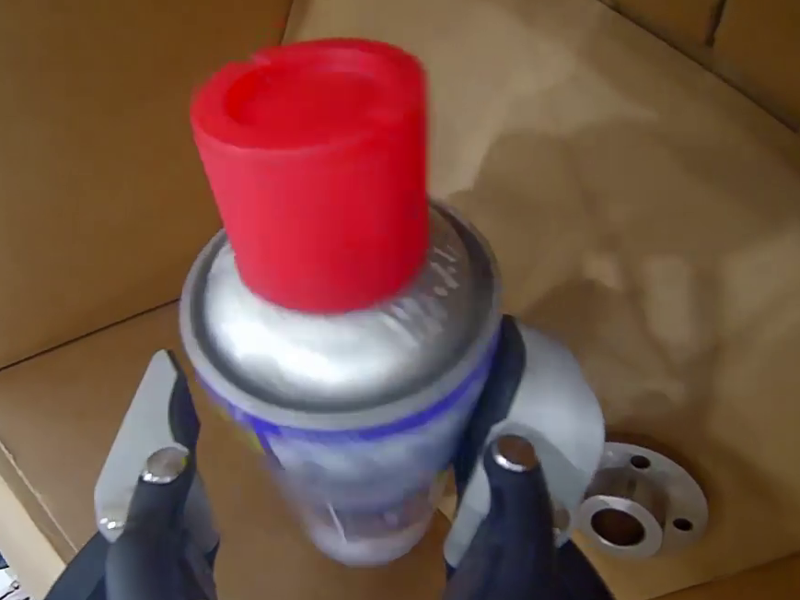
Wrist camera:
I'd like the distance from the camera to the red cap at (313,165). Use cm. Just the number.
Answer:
5.5
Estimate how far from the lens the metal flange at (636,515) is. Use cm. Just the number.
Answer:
15.7
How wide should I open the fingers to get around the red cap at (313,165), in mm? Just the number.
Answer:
32
